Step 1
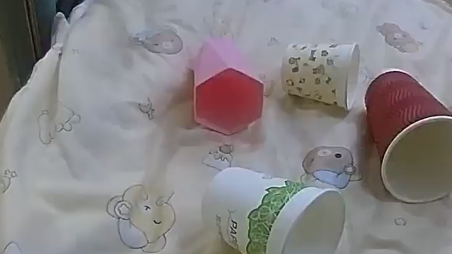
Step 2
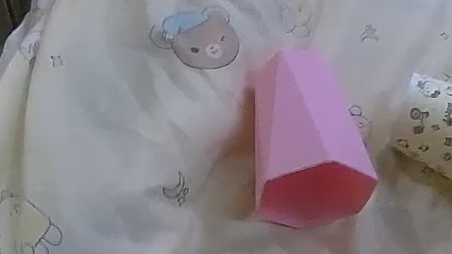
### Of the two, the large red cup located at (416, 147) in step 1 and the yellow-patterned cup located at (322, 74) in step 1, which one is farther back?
The yellow-patterned cup is further away.

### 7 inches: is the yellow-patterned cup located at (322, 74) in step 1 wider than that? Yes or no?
No

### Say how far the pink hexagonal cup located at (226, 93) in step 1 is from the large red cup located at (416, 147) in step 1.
Straight line: 6.7 inches.

